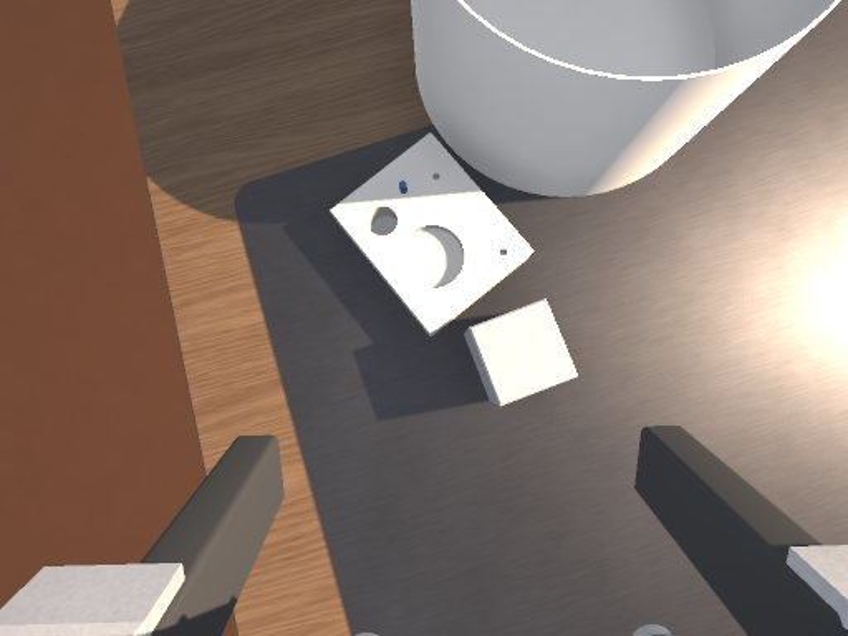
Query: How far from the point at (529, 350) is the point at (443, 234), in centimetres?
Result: roughly 9.5 cm
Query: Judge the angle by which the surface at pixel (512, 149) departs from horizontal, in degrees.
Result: roughly 90°
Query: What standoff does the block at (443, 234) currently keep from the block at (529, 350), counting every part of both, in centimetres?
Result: roughly 1.2 cm
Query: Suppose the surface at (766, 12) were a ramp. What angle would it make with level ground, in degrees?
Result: roughly 90°
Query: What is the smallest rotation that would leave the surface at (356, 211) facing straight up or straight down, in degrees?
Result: roughly 0°
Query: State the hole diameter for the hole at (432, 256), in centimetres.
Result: roughly 4.1 cm
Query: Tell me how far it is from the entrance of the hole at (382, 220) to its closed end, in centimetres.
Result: roughly 1.8 cm
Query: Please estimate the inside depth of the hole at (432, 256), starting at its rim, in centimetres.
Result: roughly 0.7 cm
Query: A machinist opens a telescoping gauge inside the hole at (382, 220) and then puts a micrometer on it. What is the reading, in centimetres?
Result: roughly 2.0 cm
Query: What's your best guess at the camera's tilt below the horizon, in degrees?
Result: roughly 83°
